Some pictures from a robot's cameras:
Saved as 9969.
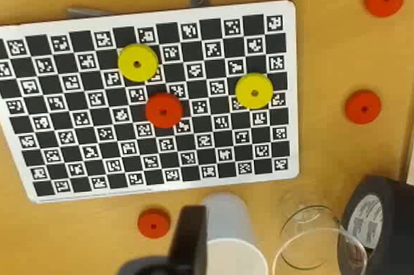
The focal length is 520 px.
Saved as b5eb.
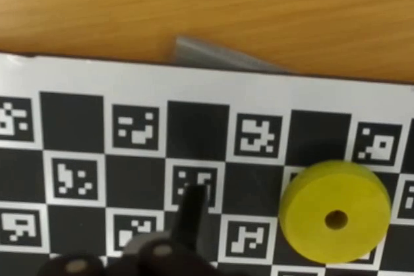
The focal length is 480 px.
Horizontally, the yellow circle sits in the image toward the right.
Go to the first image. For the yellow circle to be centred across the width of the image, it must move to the right.
